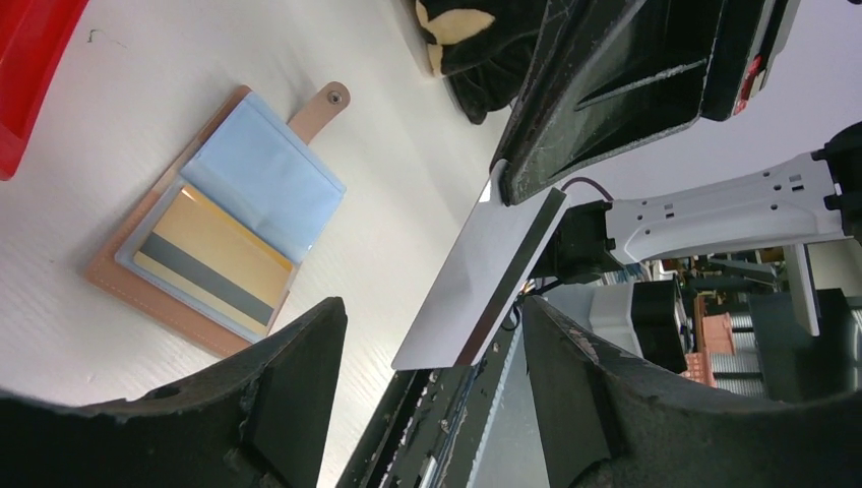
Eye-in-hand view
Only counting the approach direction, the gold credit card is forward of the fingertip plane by 7.7 centimeters.
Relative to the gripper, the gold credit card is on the left.
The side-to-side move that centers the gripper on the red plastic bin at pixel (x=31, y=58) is 16.3 centimeters to the left.
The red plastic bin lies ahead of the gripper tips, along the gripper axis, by 9.2 centimeters.
